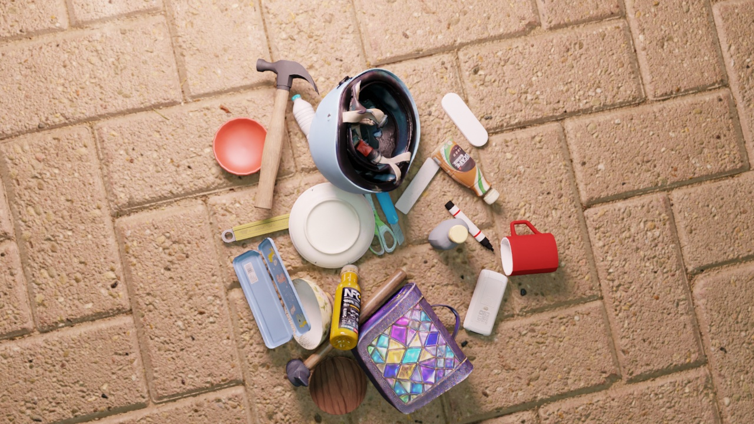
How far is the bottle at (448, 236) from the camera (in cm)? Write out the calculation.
Endpoints: (429, 234), (468, 234)
True size ~ 8.0 cm
Apparent size = 468 - 429 = 39 px
Focal length ~ 540 px
Depth = focal length * true size / apparent size = 540 * 8.0 / 39 = 110.8 cm
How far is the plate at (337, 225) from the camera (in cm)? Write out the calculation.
Endpoints: (288, 225), (375, 225)
True size ~ 18.0 cm
Apparent size = 375 - 288 = 87 px
Depth = focal length * true size / apparent size = 540 * 18.0 / 87 = 111.7 cm
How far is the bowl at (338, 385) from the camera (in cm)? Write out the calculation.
Endpoints: (309, 385), (367, 385)
True size ~ 12.2 cm
Apparent size = 367 - 309 = 58 px
Depth = focal length * true size / apparent size = 540 * 12.2 / 58 = 113.6 cm
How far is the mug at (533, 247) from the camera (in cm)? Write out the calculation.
Endpoints: (500, 247), (557, 247)
True size ~ 12.0 cm
Apparent size = 557 - 500 = 57 px
Depth = focal length * true size / apparent size = 540 * 12.0 / 57 = 113.7 cm
